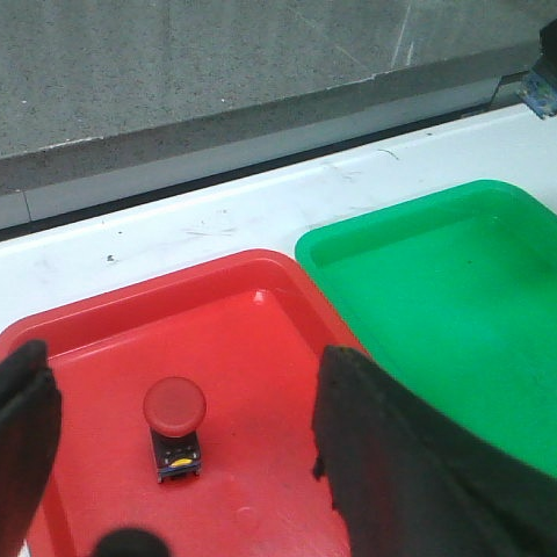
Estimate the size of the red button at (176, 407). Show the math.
Actual size ≈ 3.8 cm
Opposite edges: (143, 407), (205, 407)
Size in the image = 205 - 143 = 62 px
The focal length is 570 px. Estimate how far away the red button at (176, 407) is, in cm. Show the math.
Distance = focal length * actual size / size in the image = 570 * 3.8 / 62 = 34.9 cm
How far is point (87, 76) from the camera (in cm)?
58.1
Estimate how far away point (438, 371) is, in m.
0.451
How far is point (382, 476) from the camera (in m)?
0.087
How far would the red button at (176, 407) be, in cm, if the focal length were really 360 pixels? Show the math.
Distance = focal length * actual size / size in the image = 360 * 3.8 / 62 = 22.1 cm
